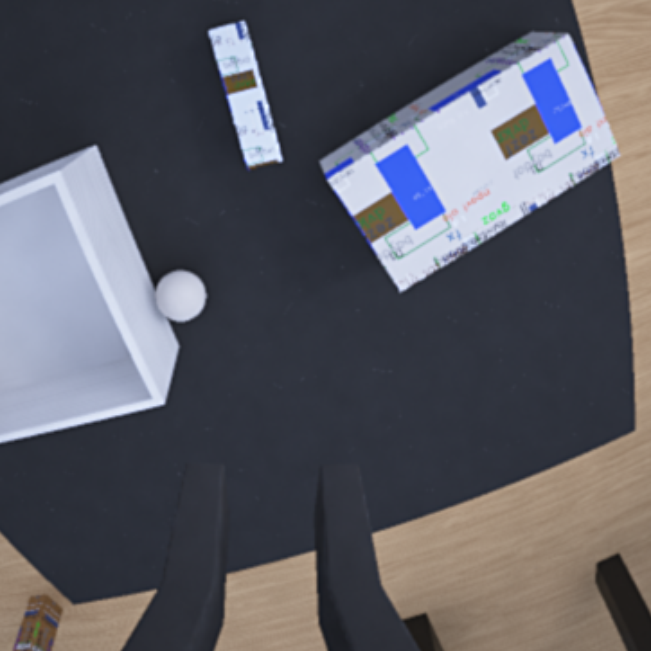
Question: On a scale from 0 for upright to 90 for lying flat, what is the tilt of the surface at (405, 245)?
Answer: 90°.

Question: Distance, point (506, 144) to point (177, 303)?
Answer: 0.266 m.

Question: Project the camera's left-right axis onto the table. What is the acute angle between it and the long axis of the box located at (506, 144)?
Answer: 32°.

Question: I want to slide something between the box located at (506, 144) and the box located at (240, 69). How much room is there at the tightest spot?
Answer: 0.030 m.

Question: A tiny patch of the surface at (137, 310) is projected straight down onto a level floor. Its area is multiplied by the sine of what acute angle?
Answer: 0°.

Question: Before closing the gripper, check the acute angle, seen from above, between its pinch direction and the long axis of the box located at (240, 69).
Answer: 75°.

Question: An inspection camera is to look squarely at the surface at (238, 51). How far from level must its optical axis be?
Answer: 90°.

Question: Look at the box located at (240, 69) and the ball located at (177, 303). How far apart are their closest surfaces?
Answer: 0.096 m.

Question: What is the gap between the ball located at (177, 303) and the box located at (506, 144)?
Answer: 0.128 m.

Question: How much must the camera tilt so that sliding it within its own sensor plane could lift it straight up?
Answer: 61°.

